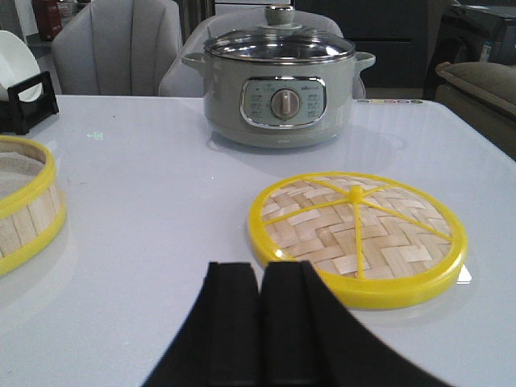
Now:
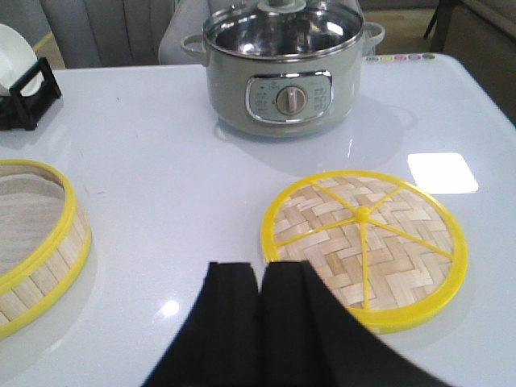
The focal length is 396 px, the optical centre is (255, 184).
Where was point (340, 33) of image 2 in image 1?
[332, 53]
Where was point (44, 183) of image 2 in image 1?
[26, 161]
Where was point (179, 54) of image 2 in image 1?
[179, 90]
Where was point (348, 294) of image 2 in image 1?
[340, 265]
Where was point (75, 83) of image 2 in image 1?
[73, 103]
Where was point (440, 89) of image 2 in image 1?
[429, 123]
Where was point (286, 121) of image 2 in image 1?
[280, 126]
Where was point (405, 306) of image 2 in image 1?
[403, 278]
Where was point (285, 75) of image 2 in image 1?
[280, 77]
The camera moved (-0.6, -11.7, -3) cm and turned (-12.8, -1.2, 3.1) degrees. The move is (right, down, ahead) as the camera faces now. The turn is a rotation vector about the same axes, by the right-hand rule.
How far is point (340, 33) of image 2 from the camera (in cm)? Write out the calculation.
Match in image 1: (332, 53)
Lens distortion: small
With the camera's turn undone = (332, 53) rotated by (12.8, 1.2, -3.1) degrees = (339, -61)
Shift in y = -61 − 33 = -94 px
Pixels from centre = -61 − 184 = -245 px
Depth = (focal length × move down − pixels from centre × move ahead) ÷ shift = (396 × (-11.7) − (-245) × (-3)) ÷ (-94) = (-4633.2 − 735) ÷ (-94) = -5368.2 ÷ (-94) = 57.1 cm
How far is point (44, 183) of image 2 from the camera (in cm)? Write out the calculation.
Match in image 1: (26, 161)
Lens distortion: small
With the camera's turn undone = (26, 161) rotated by (12.8, 1.2, -3.1) degrees = (26, 83)
Shift in y = 83 − 183 = -100 px
Pixels from centre = 83 − 184 = -101 px
Depth = (focal length × move down − pixels from centre × move ahead) ÷ shift = (396 × (-11.7) − (-101) × (-3)) ÷ (-100) = (-4633.2 − 303) ÷ (-100) = -4936.2 ÷ (-100) = 49.4 cm
